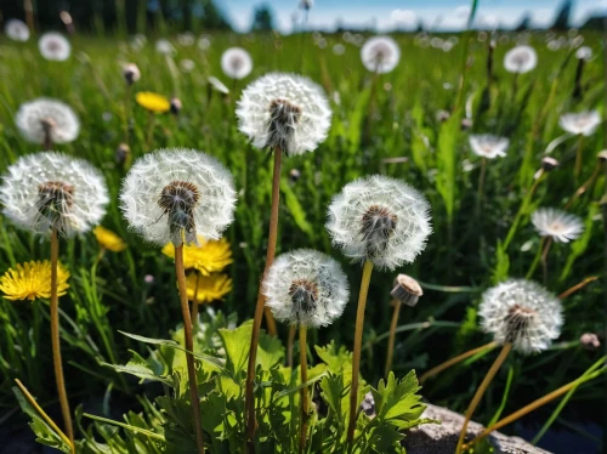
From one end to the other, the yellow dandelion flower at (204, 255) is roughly 3.7 cm.
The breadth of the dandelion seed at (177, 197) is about 4.6 cm.
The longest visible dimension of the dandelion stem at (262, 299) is 12.5 cm.
